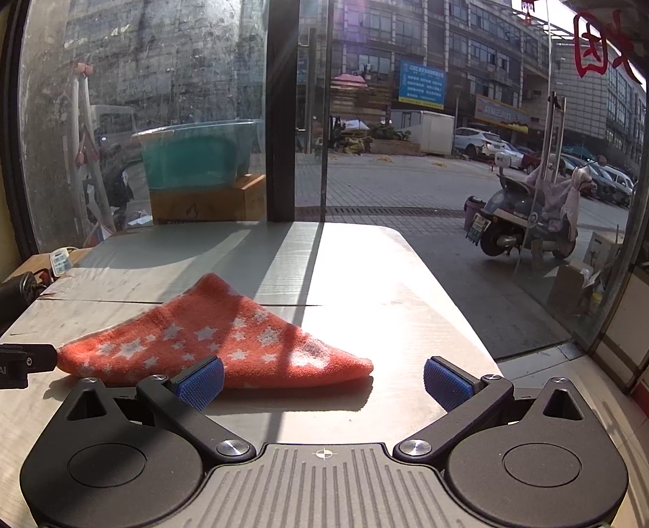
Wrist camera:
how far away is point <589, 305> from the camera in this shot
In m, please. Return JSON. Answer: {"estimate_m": 1.52}
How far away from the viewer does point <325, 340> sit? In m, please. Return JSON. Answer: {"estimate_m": 0.34}
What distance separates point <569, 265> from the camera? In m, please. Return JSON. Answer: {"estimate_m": 1.64}
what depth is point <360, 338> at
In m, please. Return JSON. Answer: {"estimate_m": 0.34}
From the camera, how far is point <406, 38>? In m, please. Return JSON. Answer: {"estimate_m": 4.31}
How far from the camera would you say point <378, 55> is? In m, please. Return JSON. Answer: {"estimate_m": 4.48}
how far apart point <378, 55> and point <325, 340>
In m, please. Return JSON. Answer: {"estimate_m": 5.66}
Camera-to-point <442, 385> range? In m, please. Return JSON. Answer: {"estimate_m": 0.11}
